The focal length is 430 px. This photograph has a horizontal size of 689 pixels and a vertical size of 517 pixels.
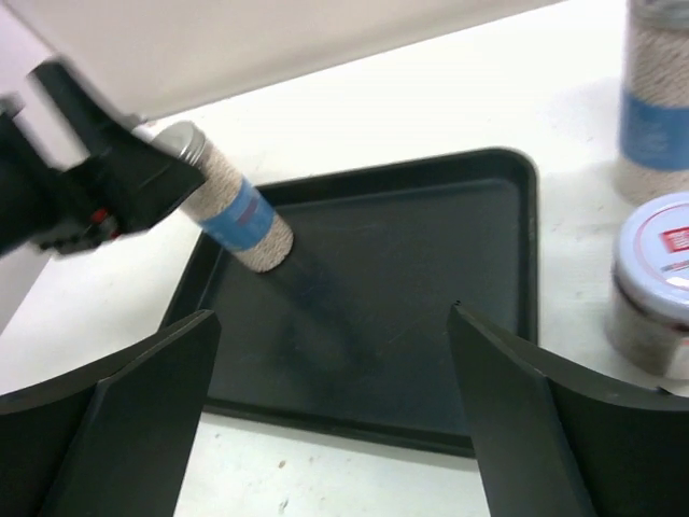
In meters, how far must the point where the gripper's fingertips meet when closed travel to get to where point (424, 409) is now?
0.169

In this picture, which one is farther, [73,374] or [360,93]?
[360,93]

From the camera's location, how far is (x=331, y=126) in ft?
1.670

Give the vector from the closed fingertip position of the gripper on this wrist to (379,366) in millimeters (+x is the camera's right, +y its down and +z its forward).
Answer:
(30, 59, 168)

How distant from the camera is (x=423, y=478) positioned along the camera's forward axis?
0.265 meters

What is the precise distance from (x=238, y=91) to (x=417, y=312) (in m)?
0.547

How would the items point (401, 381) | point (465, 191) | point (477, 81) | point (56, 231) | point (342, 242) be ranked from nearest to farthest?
point (56, 231)
point (401, 381)
point (465, 191)
point (342, 242)
point (477, 81)

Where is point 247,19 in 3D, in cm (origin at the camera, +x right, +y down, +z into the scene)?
(-13.7, -33.4, 57.9)

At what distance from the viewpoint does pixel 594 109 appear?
1.167ft

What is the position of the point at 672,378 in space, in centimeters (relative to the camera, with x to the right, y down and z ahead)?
(18.3, 6.5, 23.5)

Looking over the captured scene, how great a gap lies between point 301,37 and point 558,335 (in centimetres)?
51.4

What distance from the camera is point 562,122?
363 millimetres

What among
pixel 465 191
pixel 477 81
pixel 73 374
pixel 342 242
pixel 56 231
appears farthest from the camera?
pixel 477 81

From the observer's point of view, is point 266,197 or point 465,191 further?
point 266,197

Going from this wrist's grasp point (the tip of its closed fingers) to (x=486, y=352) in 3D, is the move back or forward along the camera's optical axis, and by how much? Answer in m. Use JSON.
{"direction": "back", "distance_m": 0.041}

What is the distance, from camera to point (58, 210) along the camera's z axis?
0.243m

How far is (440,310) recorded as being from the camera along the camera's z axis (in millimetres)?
320

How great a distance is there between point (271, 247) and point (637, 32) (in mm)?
308

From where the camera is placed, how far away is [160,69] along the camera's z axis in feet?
2.295

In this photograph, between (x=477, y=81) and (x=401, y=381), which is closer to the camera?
(x=401, y=381)

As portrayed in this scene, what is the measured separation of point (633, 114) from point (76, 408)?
0.979 ft

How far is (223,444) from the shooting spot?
343 millimetres

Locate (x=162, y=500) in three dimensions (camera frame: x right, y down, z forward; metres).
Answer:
(-0.046, 0.059, 0.104)

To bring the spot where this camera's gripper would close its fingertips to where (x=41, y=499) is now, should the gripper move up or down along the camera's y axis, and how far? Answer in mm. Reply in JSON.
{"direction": "down", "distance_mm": 19}

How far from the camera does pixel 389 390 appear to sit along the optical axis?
304 mm

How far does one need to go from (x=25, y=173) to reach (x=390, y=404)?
263mm

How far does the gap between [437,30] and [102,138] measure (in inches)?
17.13
